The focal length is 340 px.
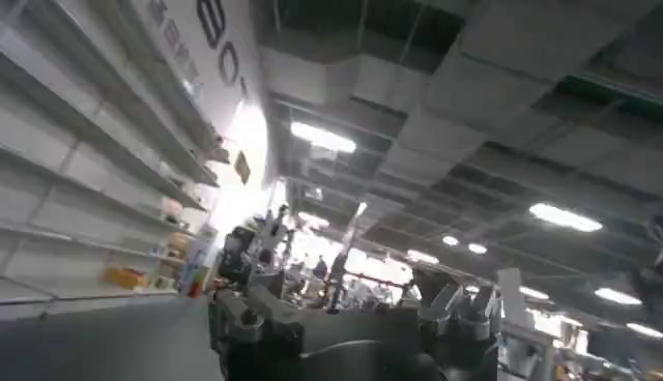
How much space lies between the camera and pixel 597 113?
4115 millimetres

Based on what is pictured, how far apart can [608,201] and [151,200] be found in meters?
6.42

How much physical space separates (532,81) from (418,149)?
243.7cm

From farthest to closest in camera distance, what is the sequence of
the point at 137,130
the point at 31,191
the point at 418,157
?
1. the point at 418,157
2. the point at 137,130
3. the point at 31,191

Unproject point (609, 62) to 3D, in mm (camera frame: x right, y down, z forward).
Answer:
(2700, -1324, 3341)

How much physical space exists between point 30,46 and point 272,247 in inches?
151.51

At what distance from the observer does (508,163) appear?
5.61m

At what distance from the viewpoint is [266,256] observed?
5156 millimetres

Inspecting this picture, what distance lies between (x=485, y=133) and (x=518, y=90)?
986 mm

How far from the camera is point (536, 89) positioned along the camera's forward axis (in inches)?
137.06

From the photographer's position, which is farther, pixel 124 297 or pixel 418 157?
pixel 418 157

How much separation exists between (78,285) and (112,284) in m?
0.46

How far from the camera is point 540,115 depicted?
4.33 meters

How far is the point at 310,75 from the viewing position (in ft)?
17.25

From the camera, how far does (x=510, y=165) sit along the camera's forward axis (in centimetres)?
559.8

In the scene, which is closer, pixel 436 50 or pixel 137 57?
pixel 137 57

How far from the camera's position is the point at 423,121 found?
4881 millimetres

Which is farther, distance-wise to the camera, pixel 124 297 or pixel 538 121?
pixel 538 121

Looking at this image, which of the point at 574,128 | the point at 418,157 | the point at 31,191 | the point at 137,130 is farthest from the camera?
the point at 418,157

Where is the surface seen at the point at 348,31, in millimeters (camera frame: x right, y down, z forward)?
(188, -2386, 4926)

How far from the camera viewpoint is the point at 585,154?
468.5 centimetres

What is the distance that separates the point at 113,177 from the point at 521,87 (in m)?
3.88

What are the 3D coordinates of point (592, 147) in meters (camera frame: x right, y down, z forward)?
(3.409, -0.660, 4.511)
